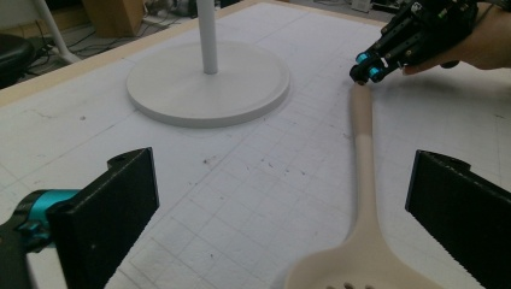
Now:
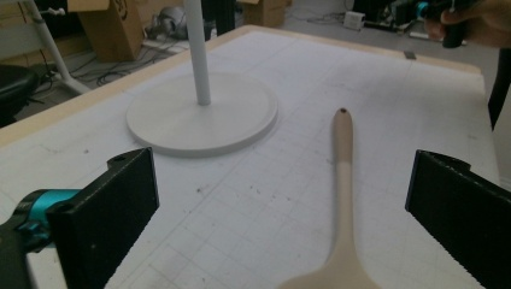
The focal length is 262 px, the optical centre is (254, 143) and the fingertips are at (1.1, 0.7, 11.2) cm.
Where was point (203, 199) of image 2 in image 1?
[210, 171]
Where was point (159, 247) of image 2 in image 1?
[163, 219]
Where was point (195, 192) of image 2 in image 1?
[202, 163]
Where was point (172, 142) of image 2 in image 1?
[176, 111]
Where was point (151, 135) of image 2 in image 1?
[153, 103]
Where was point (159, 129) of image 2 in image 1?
[162, 97]
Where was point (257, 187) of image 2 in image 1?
[269, 160]
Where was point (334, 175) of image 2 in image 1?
[353, 150]
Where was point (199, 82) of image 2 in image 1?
[206, 50]
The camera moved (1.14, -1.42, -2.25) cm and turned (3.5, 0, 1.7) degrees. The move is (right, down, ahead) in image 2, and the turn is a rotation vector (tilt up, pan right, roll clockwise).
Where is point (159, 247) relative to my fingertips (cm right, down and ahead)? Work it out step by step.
In image 1: (163, 219)
Lens distortion: small
Without the rotation = (163, 219) rotated by (-3.5, 0, -1.7) degrees = (164, 239)
Parallax in y = 239 − 247 = -8 px, too small to triangulate
Estimated depth ≈ 20.8 cm
Right of the camera = (x − centre x) × depth ÷ focal length = (159 − 254) × 20.8 ÷ 262 = -7.5 cm
Down from the camera = (y − centre y) × depth ÷ focal length = (247 − 143) × 20.8 ÷ 262 = 8.3 cm
Offset = (right, down, depth) − fingertips = (-7.5, 8.3, 20.8) − (1.1, 0.7, 11.2) = (-8.6, 7.6, 9.6) cm
If I closed now, would that point be between the fingertips? no
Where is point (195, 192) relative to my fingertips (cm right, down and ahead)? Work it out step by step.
In image 1: (202, 163)
Lens distortion: small
Without the rotation = (202, 163) rotated by (-3.5, 0, -1.7) degrees = (203, 181)
Parallax in y = 181 − 192 = -11 px
Pixels from centre = 181 − 143 = 38 px
Depth = (focal length × move down − pixels from centre × move ahead) ÷ parallax = (262 × (-1.42) − 38 × (-2.25)) ÷ (-11) = (-372.04 − (-85.5)) ÷ (-11) = -286.54 ÷ (-11) = 26.0 cm
Right of the camera = (x − centre x) × depth ÷ focal length = (195 − 254) × 26.0 ÷ 262 = -5.9 cm
Down from the camera = (y − centre y) × depth ÷ focal length = (192 − 143) × 26.0 ÷ 262 = 4.9 cm
Offset = (right, down, depth) − fingertips = (-5.9, 4.9, 26.0) − (1.1, 0.7, 11.2) = (-7.0, 4.2, 14.8) cm
If I closed now, would that point be between the fingertips? no
